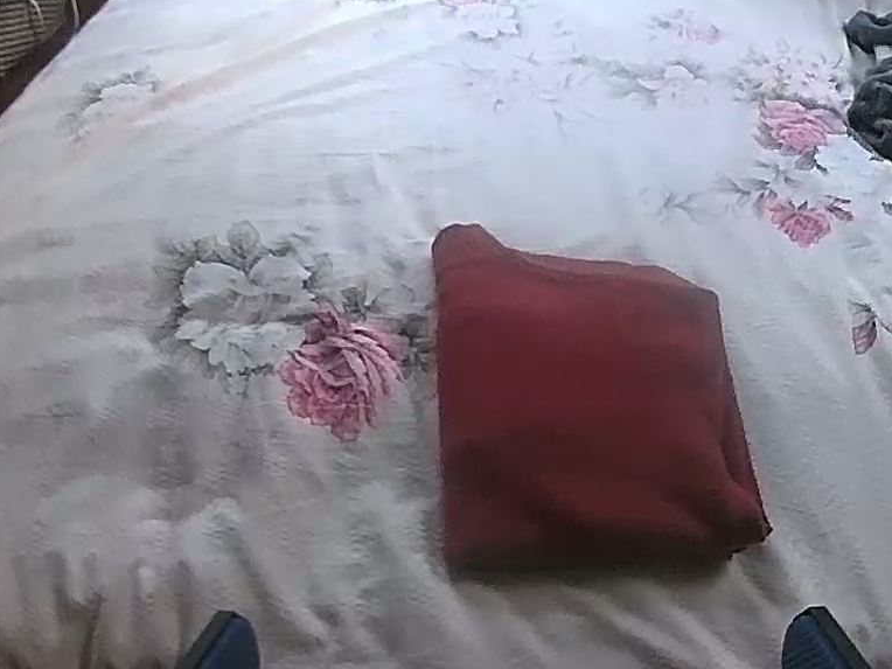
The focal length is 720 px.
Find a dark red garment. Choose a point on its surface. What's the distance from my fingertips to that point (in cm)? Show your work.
Where the fingertips would meet: at (516, 603), depth ≈ 13.1 cm
Dark red garment: at (585, 405), depth ≈ 53.4 cm
Ahead = object depth − fingertip depth = 53.4 − 13.1 = 40.3 cm
Right of the fingertips ≈ 5.1 cm
Down from the fingertips ≈ -4.3 cm
Straight-line distance = √(ahead² + right² + down²) = √(40.3² + 5.1² + (-4.3)²) = 40.8 cm
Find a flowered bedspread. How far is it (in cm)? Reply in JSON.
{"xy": [285, 115], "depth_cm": 78.9}
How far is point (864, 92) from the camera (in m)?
0.952
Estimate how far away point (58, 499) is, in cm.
45.2
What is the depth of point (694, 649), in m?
0.471
